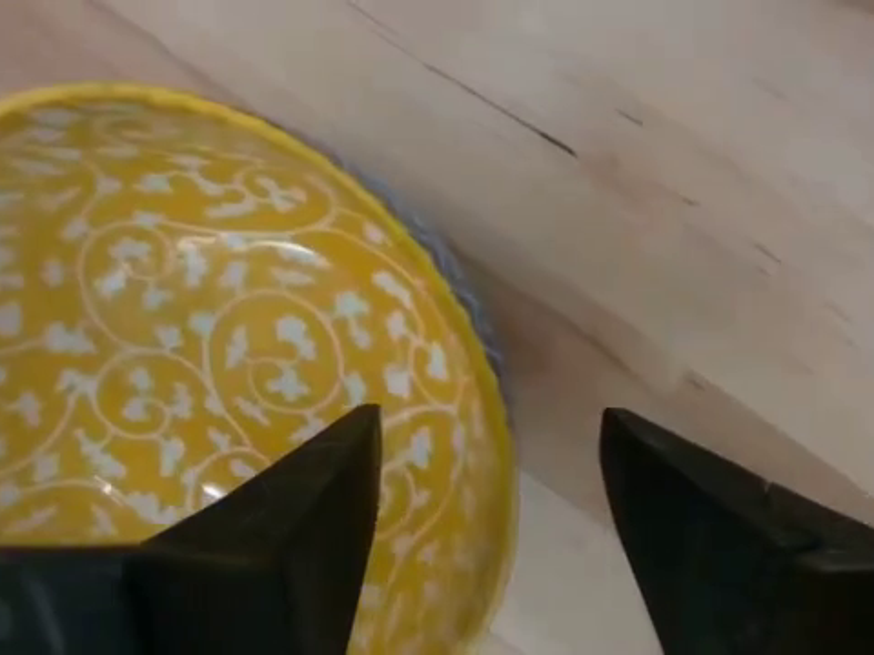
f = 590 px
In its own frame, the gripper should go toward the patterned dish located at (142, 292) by 78 millimeters left and 17 millimeters up.
